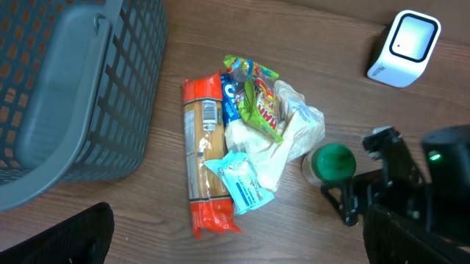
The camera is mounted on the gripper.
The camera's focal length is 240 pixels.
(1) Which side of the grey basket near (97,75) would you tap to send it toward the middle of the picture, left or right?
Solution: Left
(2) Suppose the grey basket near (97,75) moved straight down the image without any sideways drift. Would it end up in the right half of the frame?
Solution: No
